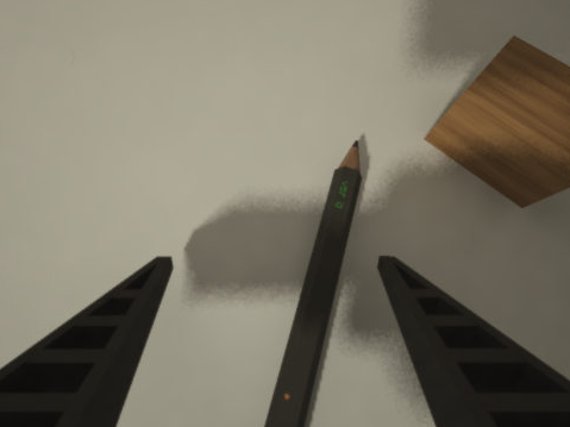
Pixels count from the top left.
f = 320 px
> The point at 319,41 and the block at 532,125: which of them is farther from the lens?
point at 319,41
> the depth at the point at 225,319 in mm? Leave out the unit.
98
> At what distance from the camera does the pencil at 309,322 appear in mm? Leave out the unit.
90
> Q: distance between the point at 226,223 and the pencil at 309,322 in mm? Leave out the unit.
41
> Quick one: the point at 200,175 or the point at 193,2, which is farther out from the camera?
point at 193,2
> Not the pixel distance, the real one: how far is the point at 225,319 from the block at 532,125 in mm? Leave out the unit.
105
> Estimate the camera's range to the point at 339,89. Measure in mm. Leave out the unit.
126
